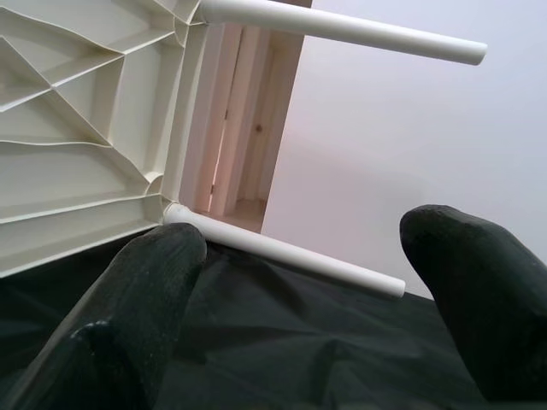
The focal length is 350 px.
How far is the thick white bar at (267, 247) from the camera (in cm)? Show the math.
Actual size ≈ 36.6 cm
Endpoints: (165, 212), (402, 293)
Size in pixels = sqrt((402 - 165)^2 + (293 - 212)^2) = 250 px
Depth = focal length * actual size / size in pixels = 350 * 36.6 / 250 = 51.2 cm
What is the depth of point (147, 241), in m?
0.080
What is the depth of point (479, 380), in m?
0.070
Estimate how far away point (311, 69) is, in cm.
60.5
